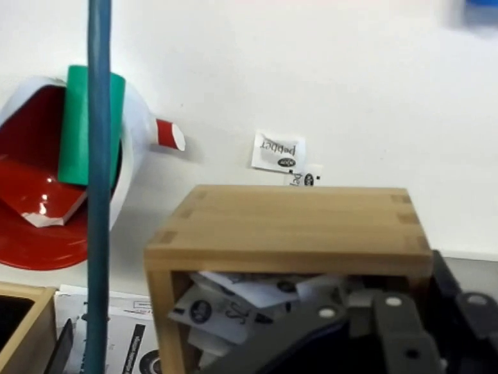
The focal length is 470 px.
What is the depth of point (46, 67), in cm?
29.9
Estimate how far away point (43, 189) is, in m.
0.257
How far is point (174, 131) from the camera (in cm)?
30.2
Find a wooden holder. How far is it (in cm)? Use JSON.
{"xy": [238, 229], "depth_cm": 15.8}
